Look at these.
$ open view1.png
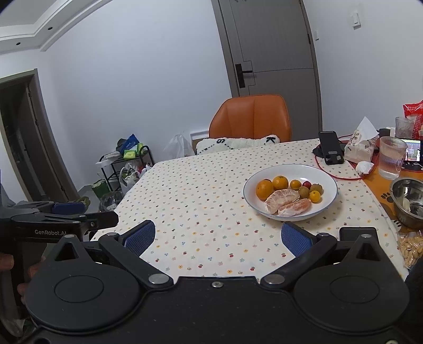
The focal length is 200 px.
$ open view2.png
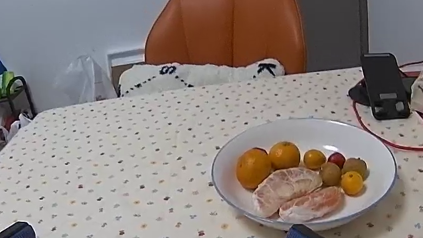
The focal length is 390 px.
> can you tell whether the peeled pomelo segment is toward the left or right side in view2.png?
Right
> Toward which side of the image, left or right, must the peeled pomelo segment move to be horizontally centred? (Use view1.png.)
Left
